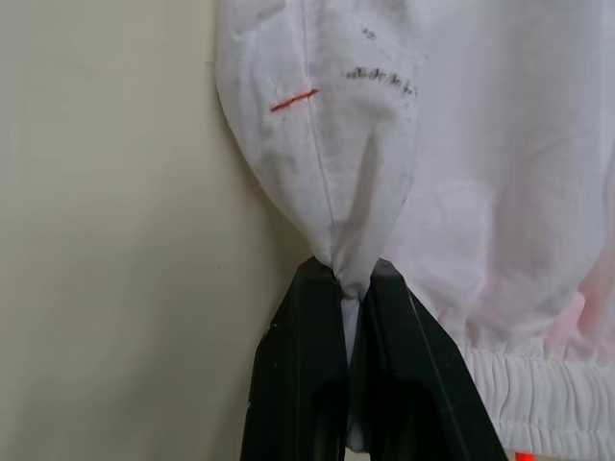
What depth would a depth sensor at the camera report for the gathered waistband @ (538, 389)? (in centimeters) 9.9 centimeters
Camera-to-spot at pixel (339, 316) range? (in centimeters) 6.7 centimeters
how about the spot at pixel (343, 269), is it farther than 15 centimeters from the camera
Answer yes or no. no
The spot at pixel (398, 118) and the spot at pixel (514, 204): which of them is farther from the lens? the spot at pixel (514, 204)
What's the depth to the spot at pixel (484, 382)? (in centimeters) 9.6 centimeters
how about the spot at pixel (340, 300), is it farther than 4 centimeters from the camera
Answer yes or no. yes
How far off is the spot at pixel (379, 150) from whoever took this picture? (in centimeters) 7.6 centimeters
